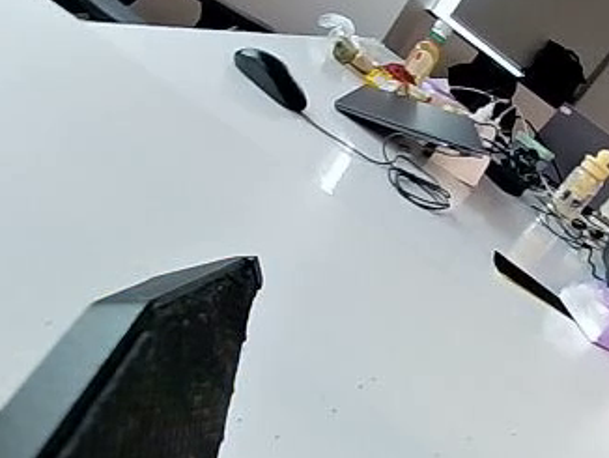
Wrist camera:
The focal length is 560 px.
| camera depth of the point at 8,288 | 25.6 centimeters. |
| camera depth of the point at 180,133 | 46.5 centimeters. |
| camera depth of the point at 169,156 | 42.3 centimeters. |
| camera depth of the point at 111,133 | 40.5 centimeters. |
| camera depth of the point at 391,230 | 54.7 centimeters. |
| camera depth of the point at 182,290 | 8.2 centimeters. |
